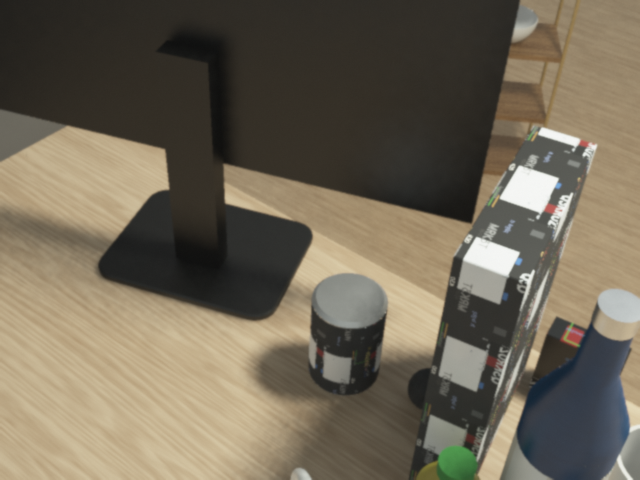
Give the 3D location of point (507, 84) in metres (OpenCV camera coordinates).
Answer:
(0.577, -0.479, 2.577)

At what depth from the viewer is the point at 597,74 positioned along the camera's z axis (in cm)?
307.2

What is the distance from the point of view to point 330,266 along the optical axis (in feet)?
3.26

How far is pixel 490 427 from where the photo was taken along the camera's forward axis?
0.72m

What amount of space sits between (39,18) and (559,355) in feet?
2.04

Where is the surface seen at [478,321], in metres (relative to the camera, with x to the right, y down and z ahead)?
(0.115, 0.059, 0.609)

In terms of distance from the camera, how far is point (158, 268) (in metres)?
0.97

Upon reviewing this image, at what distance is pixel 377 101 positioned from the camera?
785mm

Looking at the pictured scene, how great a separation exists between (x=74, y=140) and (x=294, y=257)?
1.277 ft

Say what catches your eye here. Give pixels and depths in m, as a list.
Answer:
- can [346, 333]: 0.785 m
- bottle [579, 403]: 0.581 m

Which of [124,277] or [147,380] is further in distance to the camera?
[124,277]

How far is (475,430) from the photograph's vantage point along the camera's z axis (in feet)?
2.24

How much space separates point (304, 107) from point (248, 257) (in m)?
0.24

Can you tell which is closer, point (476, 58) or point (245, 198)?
point (476, 58)

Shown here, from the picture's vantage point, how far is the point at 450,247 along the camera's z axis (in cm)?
233.3

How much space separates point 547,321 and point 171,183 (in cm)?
146.3

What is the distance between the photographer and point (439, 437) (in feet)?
2.34

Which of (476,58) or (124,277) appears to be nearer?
(476,58)
